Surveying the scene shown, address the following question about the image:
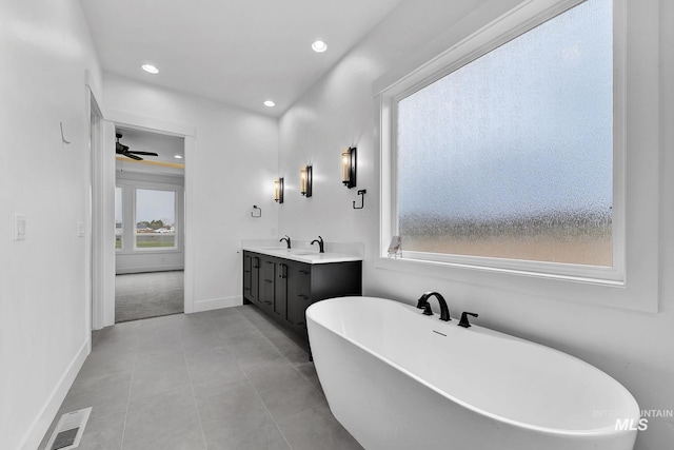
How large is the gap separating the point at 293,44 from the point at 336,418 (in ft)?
10.5

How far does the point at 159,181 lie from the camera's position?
24.7 ft

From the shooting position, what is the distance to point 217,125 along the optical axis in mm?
3971

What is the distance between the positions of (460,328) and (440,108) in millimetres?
1581

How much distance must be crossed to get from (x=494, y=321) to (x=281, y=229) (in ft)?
10.8

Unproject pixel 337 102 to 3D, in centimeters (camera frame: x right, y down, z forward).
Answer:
(1, -135, 306)

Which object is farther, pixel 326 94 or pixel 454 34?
pixel 326 94

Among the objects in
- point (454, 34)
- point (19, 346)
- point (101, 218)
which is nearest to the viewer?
point (19, 346)

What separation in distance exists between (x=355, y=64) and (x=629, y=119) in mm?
2253

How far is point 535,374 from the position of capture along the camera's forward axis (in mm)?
1258

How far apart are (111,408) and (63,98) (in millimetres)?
2066

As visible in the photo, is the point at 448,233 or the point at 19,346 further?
the point at 448,233

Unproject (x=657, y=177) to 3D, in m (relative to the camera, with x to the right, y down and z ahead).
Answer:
(1.25, -0.18, 1.08)

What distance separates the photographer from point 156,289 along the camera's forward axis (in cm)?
519

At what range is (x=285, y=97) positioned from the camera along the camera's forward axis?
152 inches

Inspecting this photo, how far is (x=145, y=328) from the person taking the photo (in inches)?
125

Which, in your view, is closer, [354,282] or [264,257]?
[354,282]

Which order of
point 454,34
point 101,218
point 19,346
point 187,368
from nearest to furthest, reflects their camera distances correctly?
point 19,346 → point 454,34 → point 187,368 → point 101,218

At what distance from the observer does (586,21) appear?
4.55ft

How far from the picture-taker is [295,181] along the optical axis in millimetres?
3957

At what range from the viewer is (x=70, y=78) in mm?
2041

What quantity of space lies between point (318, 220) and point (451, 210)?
5.63ft

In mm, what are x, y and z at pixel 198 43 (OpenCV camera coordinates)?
(-1393, -1821, 2795)
